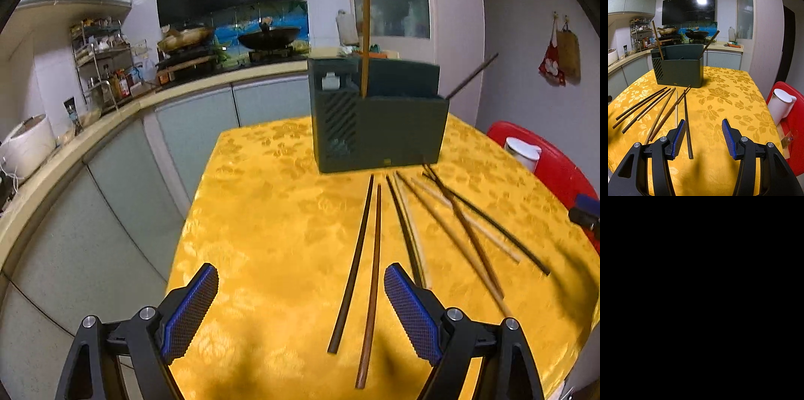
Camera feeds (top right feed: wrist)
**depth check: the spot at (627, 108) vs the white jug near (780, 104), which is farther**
white jug near (780, 104)

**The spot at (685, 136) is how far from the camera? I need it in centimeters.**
19.7

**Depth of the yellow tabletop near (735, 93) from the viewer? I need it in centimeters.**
34.0

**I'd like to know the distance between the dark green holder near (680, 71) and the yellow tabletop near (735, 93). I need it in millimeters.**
222

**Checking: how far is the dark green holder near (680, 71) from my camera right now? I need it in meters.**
0.329

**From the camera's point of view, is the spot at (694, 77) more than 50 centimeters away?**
no

